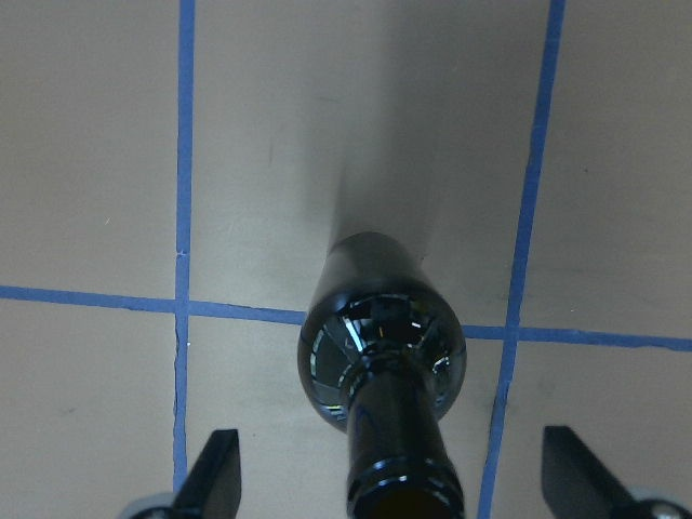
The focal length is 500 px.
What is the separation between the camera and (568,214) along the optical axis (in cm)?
35.1

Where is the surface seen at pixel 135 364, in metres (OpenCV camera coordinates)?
(-0.161, 0.080, 0.374)

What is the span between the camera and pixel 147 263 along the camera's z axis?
35.9 centimetres

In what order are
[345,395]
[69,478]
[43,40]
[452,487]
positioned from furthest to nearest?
[69,478] → [43,40] → [345,395] → [452,487]

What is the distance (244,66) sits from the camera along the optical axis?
0.333m

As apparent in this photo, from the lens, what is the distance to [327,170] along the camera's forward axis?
1.133ft

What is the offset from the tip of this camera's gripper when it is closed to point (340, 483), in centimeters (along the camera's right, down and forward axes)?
(-2.0, 11.8, 23.1)

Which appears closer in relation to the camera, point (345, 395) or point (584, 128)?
point (345, 395)

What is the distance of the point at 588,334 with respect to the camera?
368 mm

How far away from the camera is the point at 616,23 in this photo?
32.6cm

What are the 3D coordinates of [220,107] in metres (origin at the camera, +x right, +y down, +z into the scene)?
(-0.088, -0.102, 0.338)

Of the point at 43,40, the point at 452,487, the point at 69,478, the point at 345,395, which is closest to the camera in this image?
the point at 452,487

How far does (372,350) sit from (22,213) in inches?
11.73

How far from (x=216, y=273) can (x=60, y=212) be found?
0.385 ft

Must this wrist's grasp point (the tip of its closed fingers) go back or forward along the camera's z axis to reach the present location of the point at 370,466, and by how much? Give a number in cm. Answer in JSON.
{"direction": "back", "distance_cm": 3.9}

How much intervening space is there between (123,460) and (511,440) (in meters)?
0.302

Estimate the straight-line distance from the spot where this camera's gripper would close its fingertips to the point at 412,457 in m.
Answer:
0.041

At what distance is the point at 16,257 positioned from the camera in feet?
1.177

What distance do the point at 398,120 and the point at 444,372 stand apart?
0.196m

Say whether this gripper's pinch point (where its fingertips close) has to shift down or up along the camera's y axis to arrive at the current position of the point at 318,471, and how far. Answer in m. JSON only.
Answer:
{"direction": "down", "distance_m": 0.108}

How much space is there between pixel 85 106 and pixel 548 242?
0.333 metres

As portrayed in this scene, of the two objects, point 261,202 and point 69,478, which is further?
point 69,478

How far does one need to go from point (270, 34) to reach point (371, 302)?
0.217 meters

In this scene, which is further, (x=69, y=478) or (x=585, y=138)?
(x=69, y=478)

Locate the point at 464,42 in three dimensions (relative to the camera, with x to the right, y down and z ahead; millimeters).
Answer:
(75, -142, 329)

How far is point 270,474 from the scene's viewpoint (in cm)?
39.1

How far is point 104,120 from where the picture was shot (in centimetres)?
34.0
